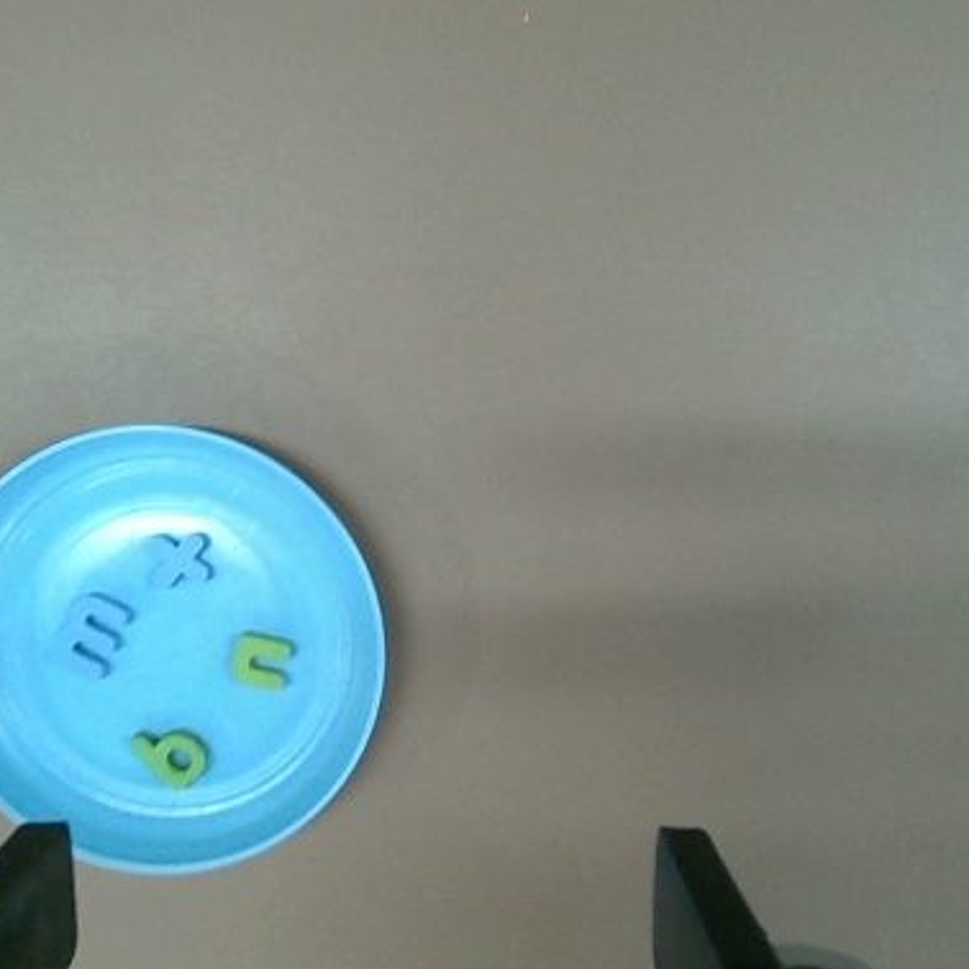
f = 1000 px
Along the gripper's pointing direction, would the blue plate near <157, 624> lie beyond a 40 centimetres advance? No.
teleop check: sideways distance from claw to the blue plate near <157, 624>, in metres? left: 0.111
